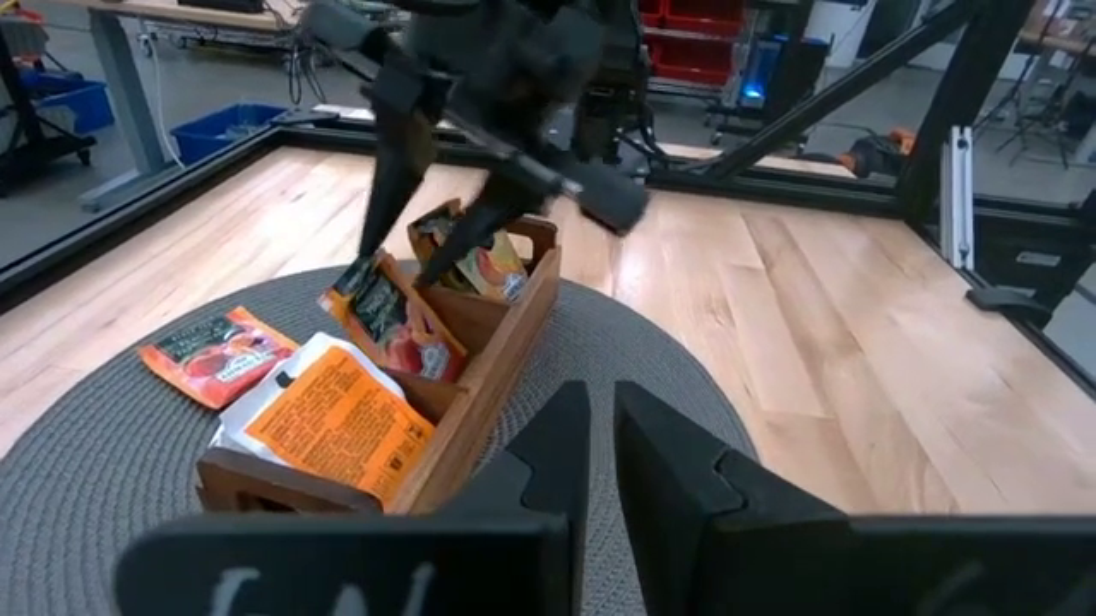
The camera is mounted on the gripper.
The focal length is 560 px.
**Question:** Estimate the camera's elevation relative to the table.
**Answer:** 22.5 cm

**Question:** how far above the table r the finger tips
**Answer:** 14.9 cm

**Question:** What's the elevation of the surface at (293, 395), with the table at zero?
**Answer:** 6.6 cm

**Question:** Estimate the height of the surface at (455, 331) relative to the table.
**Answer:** 2.6 cm

